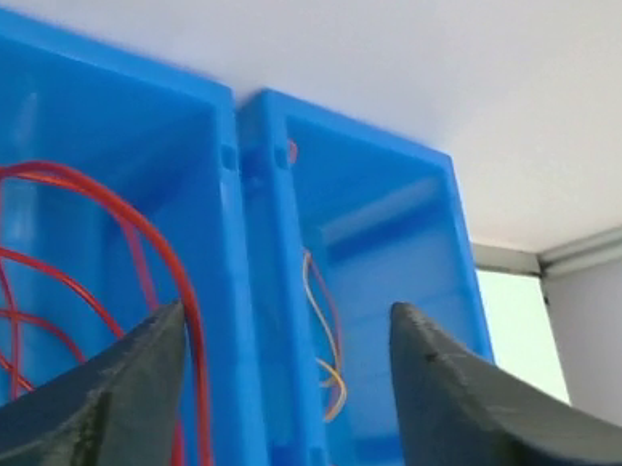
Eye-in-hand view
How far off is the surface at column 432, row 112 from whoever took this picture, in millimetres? 353 millimetres
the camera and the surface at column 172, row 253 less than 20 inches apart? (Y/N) Y
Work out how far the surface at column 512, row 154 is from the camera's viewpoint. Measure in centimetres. 42.9 centimetres
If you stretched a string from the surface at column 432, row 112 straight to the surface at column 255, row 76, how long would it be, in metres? 0.113 metres
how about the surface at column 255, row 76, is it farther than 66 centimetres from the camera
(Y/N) N
